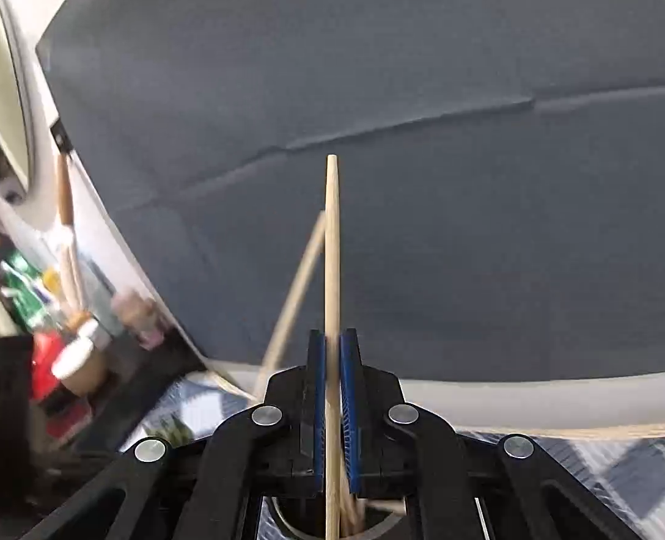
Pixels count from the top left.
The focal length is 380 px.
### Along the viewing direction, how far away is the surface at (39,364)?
I'd say 0.513 m.

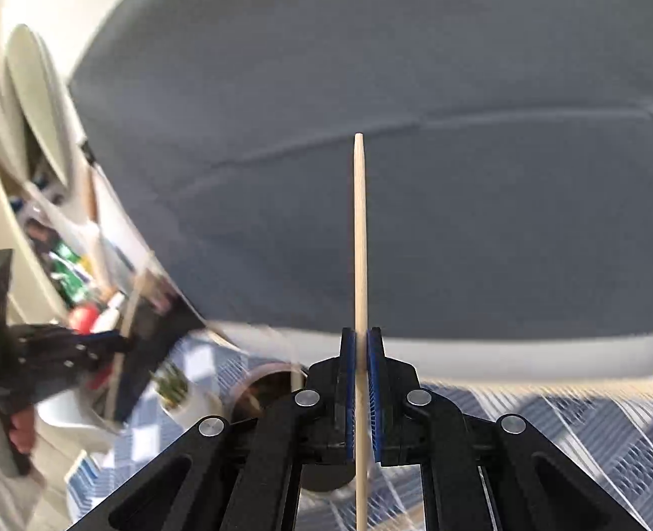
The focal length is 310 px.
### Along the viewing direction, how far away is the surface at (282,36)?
I'd say 0.214 m.

